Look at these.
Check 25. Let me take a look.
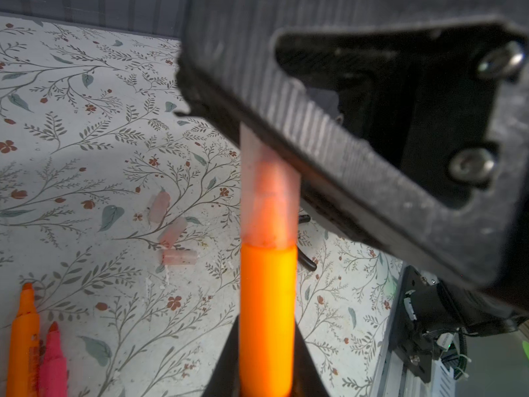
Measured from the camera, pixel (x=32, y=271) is 0.188 meters away.
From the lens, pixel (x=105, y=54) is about 0.380 meters away.
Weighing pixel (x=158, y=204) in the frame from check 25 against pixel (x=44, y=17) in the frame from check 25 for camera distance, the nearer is pixel (x=158, y=204) in the frame from check 25.
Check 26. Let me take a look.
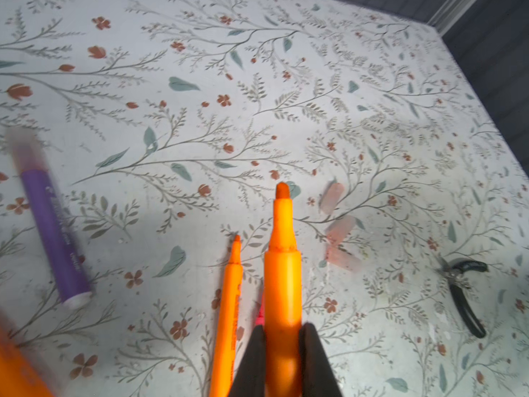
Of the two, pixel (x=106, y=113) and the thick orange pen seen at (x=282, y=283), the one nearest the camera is the thick orange pen seen at (x=282, y=283).
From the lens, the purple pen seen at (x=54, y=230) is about 0.175 meters away.
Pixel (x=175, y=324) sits 0.187 meters from the camera.
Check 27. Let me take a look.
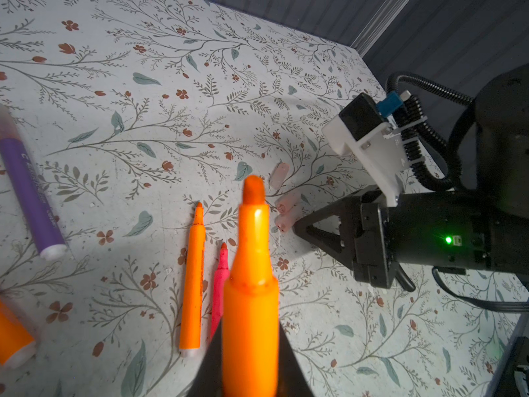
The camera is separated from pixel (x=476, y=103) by 0.134 meters.
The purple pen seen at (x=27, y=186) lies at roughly 0.151 meters from the camera.
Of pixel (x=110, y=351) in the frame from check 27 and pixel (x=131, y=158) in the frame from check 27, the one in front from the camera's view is pixel (x=110, y=351) in the frame from check 27.
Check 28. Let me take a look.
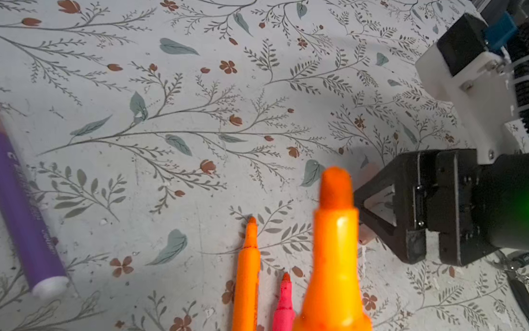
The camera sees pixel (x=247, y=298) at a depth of 0.202 meters.
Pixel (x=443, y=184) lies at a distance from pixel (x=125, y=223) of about 0.200 meters.
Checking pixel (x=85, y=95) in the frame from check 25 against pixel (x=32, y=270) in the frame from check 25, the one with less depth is pixel (x=32, y=270) in the frame from check 25.
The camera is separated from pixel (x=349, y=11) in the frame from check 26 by 0.460 meters.
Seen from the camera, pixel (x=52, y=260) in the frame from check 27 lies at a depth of 0.150 meters.
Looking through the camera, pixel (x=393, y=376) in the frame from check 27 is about 0.254 meters away.
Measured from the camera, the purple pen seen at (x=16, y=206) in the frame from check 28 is 0.199 meters away.
